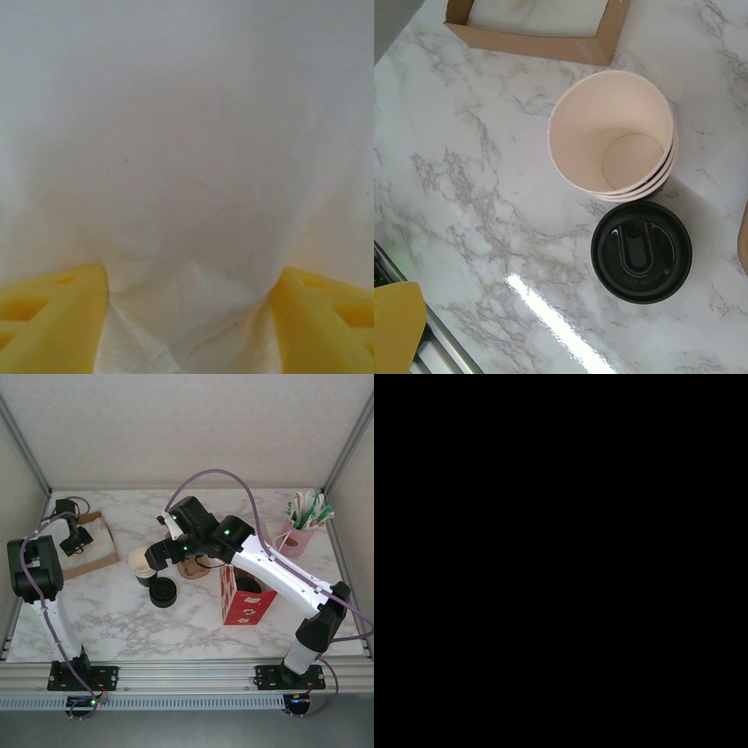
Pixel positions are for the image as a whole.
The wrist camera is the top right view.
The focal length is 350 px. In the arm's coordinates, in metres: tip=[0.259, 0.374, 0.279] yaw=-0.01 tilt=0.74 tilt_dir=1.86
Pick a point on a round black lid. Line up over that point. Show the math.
Round black lid: at (642, 252)
Going straight down, the gripper lands at: (659, 275)
Error right in the picture ≈ -0.014 m
Error up in the picture ≈ 0.019 m
Picture right, in the arm's axes = (cos(yaw), sin(yaw)) = (cos(-0.01), sin(-0.01)) = (1.000, -0.010)
Picture up, in the arm's axes = (-sin(yaw), cos(yaw)) = (0.010, 1.000)
Move = error right * picture right + error up * picture up = -0.014 * (1.000, -0.010) + 0.019 * (0.010, 1.000) = (-0.014, 0.019) m
Goal = tip + move = (0.259, 0.374) + (-0.014, 0.019) = (0.245, 0.393) m
Distance to move = sqrt((-0.014)^2 + 0.019^2) = 0.024 m
Already lined up (within 0.02 m)? 0.024 >= 0.02, so no
